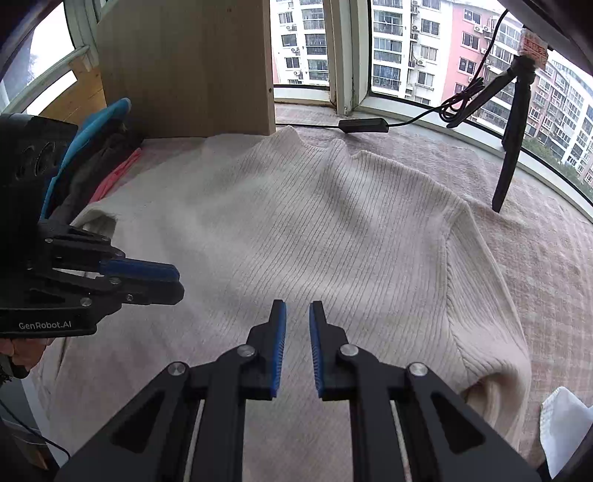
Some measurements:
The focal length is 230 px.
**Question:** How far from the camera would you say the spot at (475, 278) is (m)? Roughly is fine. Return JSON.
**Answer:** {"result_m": 0.15}

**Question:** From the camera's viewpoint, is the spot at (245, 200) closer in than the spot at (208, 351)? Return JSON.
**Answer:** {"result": false}

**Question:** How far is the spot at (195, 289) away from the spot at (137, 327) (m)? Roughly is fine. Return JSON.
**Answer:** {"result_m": 0.07}

